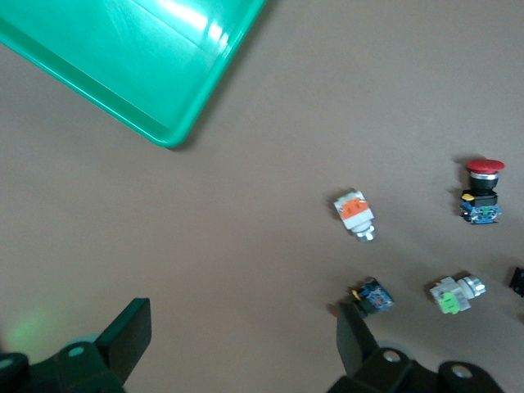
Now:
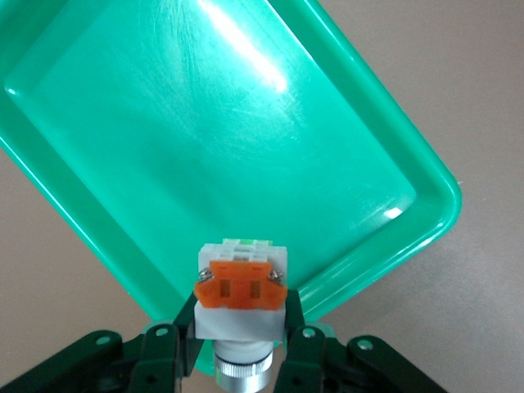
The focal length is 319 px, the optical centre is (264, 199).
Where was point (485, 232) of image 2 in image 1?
out of view
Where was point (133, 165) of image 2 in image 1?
[74, 22]
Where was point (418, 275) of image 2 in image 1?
[279, 30]
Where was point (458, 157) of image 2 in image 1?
out of view
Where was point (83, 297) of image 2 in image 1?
[74, 136]
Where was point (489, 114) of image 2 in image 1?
out of view
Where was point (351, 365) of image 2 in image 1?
on the gripper
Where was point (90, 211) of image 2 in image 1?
[56, 62]
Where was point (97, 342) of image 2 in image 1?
on the gripper
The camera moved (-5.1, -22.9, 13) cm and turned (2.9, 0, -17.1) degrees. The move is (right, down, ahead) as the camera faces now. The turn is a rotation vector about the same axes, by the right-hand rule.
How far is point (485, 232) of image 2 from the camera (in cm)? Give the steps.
Match in image 1: out of view, so can't triangulate
Depth by eye ~ 24.1 cm
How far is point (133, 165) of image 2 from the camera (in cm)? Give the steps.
Match in image 1: (74, 22)
Lens distortion: small
Without the rotation = (74, 22) rotated by (-2.9, 0, 17.1) degrees = (136, -4)
Parallax in y = -4 - 165 = -169 px
Pixels from centre = -4 - 199 = -203 px
Depth = (focal length * move down - pixels from centre * move ahead) / parallax = (319 * (-22.9) - (-203) * 13) / (-169) = (-7305.1 - (-2639)) / (-169) = -4666.1 / (-169) = 27.6 cm
